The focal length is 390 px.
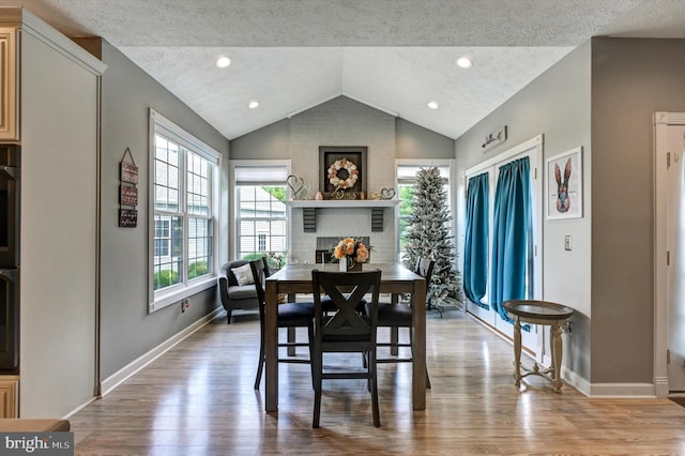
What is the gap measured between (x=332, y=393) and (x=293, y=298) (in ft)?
4.15

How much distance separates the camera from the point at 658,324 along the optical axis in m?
2.88

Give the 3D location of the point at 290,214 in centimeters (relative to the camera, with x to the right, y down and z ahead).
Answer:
(-86, -22, 643)

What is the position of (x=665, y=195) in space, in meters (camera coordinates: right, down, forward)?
(2.41, -0.24, 2.89)

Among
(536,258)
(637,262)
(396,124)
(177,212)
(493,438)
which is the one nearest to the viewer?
(493,438)

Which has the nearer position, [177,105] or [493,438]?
[493,438]

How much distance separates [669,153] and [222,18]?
337 centimetres

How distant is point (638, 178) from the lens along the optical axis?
9.55 feet

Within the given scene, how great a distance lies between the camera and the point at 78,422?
2.54 meters

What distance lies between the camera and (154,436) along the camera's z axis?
237 cm

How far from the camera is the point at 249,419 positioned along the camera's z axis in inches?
102

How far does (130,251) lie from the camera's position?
335 cm

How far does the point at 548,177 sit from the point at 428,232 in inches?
98.4

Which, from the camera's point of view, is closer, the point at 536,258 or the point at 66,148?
the point at 66,148

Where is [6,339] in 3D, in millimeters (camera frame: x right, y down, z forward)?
(-1880, 627, 2168)

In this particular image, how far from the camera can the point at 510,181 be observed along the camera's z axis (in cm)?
434

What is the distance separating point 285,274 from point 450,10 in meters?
2.20

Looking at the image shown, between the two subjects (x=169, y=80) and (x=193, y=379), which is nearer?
(x=193, y=379)

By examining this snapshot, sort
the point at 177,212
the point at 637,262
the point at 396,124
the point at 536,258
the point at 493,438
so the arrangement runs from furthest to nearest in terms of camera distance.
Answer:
the point at 396,124, the point at 177,212, the point at 536,258, the point at 637,262, the point at 493,438

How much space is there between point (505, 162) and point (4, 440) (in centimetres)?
463

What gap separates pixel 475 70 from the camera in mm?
4133

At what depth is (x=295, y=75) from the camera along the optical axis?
16.5 ft

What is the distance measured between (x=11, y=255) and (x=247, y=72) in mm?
3093
